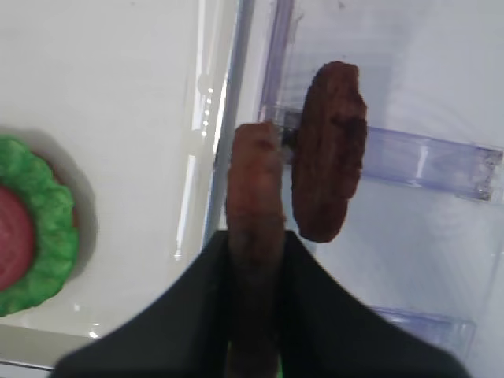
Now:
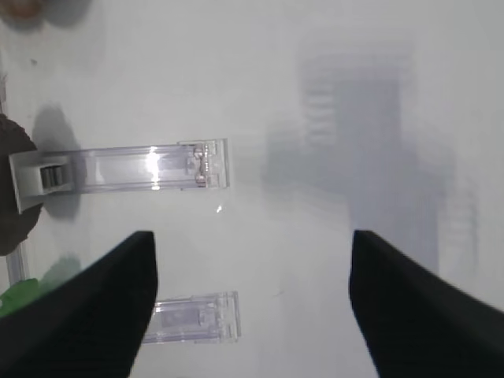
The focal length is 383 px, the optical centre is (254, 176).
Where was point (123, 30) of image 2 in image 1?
out of view
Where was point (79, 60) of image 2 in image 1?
[398, 17]
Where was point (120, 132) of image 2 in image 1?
[413, 115]
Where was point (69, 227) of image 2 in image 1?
hidden
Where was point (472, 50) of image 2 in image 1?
out of view
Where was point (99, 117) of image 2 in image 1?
[395, 91]
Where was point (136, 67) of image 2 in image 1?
[460, 43]
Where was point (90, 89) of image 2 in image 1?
[397, 55]
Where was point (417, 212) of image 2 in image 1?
out of view
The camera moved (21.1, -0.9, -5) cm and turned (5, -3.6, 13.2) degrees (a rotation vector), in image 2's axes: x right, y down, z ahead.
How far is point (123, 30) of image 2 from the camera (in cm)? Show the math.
Same point in image 1: out of view, so can't triangulate
Depth by eye ~ 28.6 cm
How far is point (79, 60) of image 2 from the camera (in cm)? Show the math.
Same point in image 1: (398, 17)
Lens distortion: small
Without the rotation = (398, 17) rotated by (-5, 3.6, -13.2) degrees = (384, 21)
Shift in x = 384 - 79 = 305 px
Pixels from centre = 384 - 254 = 130 px
Depth = (focal length * move right - pixels from centre * move ahead) / shift = (383 * 21.1 - 130 * (-5)) / 305 = (8081.3 - (-650)) / 305 = 8731.3 / 305 = 28.6 cm
